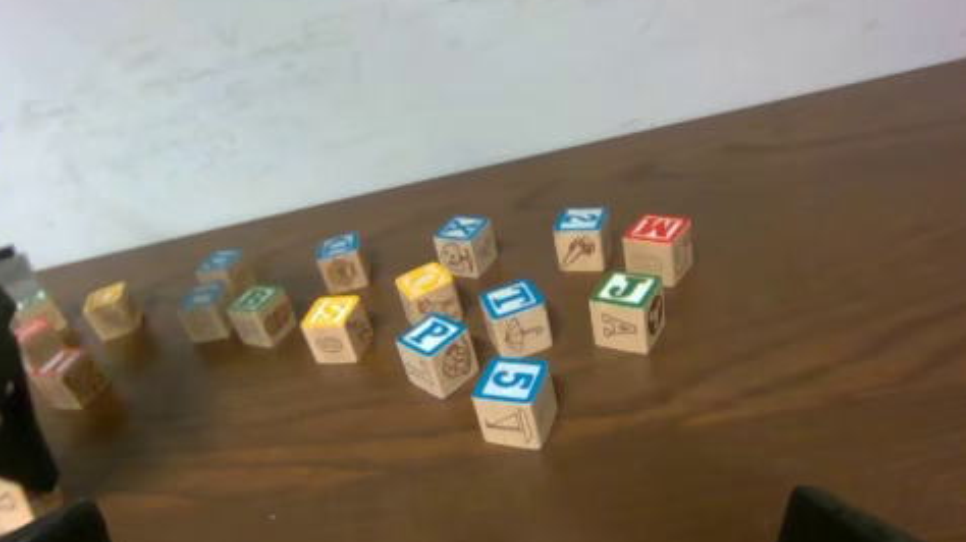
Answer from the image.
> For a two-finger grasp, how wide is the block at pixel column 512, row 392? Give it in centimetres. Reply in plain English.
Around 3.8 centimetres, I'd say.
> What's the as-the-crow-flies distance from the block at pixel column 512, row 392 to the red-rimmed cube at pixel column 657, row 239? Give it in centimetres. Reply in plain English.
Approximately 14.1 centimetres.
> Would you say the block at pixel column 512, row 392 or the red-rimmed cube at pixel column 657, row 239 is farther from the camera? Reply in plain English.
The red-rimmed cube is deeper.
